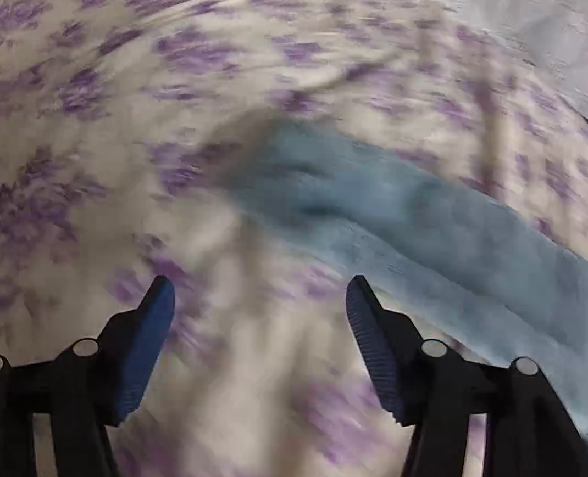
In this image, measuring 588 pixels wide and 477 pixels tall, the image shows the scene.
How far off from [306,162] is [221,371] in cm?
12.3

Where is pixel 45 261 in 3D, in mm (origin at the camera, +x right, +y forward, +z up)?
(-113, 126, -14)

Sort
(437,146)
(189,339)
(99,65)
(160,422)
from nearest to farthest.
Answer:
1. (160,422)
2. (189,339)
3. (99,65)
4. (437,146)

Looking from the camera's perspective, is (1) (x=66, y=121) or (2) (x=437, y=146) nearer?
(1) (x=66, y=121)

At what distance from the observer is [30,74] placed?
6.90 inches

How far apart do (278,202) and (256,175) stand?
0.020 metres

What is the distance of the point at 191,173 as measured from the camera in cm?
17.3

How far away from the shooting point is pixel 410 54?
0.334 meters

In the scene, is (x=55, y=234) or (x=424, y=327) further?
(x=424, y=327)

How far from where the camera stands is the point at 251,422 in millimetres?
124

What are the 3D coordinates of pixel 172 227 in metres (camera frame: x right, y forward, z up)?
(-0.058, 0.156, 0.005)

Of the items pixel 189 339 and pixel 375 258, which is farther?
pixel 375 258

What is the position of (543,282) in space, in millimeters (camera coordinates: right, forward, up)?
(171, 184, -35)

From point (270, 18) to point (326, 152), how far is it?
190mm

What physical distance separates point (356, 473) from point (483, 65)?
46.8 cm

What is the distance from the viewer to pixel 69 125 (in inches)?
6.33

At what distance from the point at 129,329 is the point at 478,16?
693mm

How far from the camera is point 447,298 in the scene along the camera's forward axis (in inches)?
6.56

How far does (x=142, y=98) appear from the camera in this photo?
0.188 metres

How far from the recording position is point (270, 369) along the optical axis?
5.43 inches

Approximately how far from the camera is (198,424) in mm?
118

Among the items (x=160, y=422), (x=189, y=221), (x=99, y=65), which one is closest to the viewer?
(x=160, y=422)

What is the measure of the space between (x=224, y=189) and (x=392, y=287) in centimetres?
10.1
